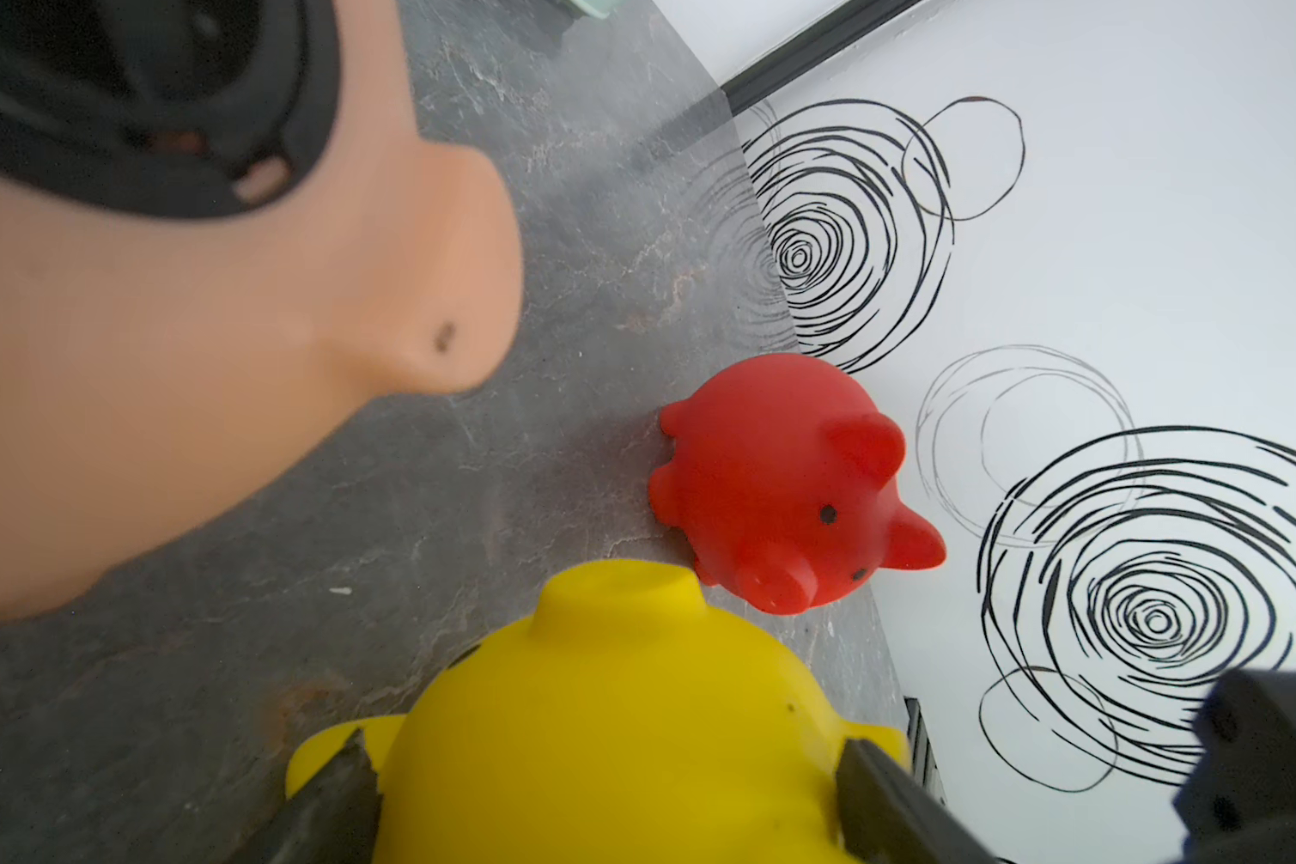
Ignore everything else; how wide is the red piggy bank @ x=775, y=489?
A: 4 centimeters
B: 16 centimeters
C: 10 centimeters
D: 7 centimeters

C: 10 centimeters

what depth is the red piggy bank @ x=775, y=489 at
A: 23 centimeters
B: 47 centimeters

A: 23 centimeters

